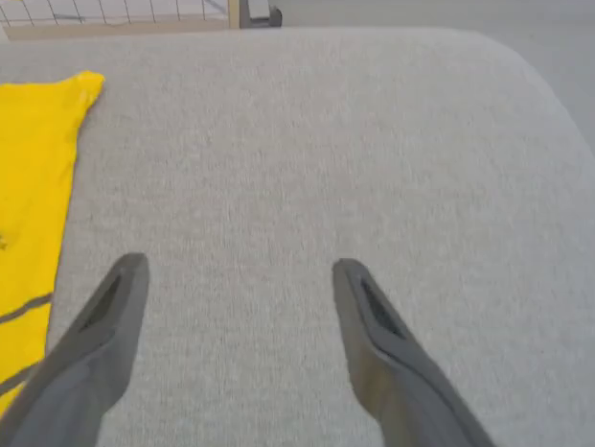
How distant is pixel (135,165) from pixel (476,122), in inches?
~10.3 in.
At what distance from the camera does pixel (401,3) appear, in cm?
~109.8 cm.
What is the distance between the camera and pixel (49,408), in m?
~0.064 m.
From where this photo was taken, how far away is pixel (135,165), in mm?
~326 mm.
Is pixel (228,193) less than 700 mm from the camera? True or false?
True.
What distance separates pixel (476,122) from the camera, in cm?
~39.1 cm.
